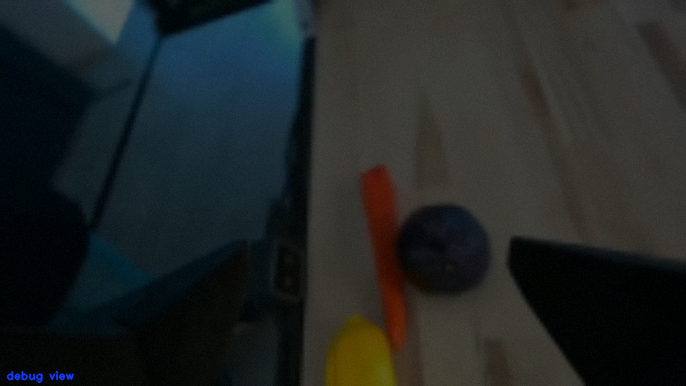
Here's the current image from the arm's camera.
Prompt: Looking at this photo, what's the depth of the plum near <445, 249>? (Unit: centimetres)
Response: ~22.3 centimetres

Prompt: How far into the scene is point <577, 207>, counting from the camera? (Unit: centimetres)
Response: ~26.2 centimetres

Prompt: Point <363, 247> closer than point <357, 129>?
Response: Yep

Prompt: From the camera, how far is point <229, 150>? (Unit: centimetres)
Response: ~41.3 centimetres

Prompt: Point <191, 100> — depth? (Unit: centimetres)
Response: ~48.5 centimetres

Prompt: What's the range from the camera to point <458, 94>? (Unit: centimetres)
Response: ~34.4 centimetres

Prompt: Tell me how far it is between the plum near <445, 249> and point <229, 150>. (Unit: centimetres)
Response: ~29.2 centimetres

